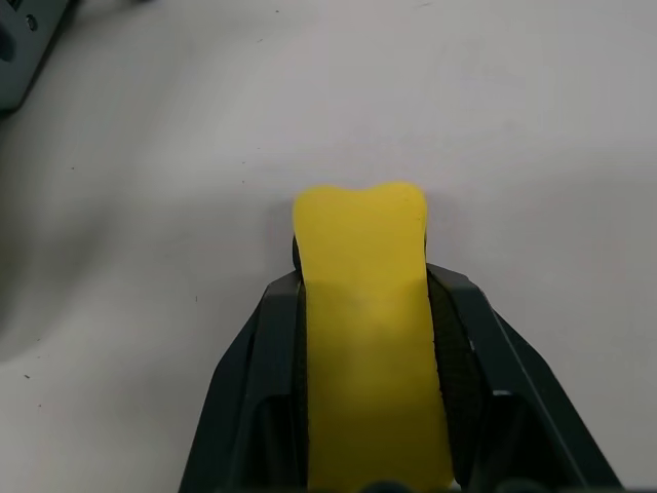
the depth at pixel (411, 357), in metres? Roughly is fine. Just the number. 0.08
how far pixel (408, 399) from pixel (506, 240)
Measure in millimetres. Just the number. 57
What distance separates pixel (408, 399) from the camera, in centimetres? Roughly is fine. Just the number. 8
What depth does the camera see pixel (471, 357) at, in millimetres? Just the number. 65
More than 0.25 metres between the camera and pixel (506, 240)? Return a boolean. False
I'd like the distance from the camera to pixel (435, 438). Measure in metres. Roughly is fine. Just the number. 0.08
